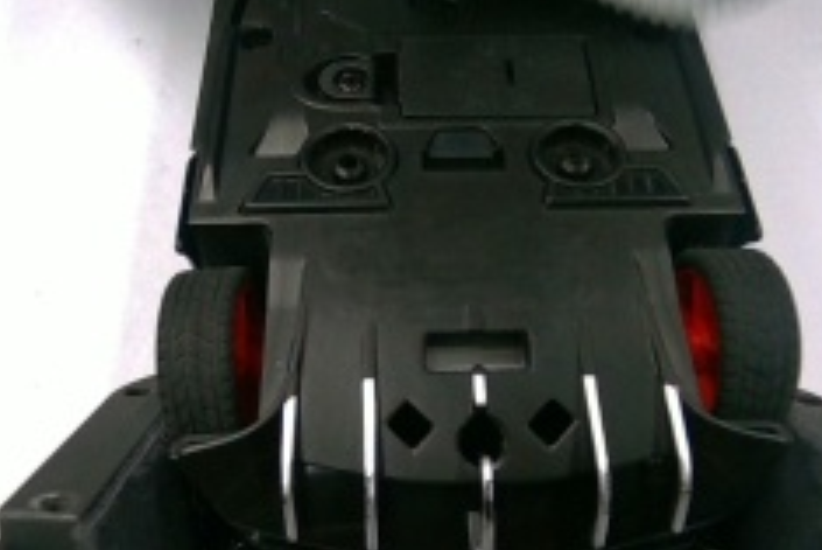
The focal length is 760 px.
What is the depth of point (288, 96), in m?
0.087
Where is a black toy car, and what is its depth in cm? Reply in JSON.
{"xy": [480, 348], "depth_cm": 7.1}
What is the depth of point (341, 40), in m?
0.091
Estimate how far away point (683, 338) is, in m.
0.071
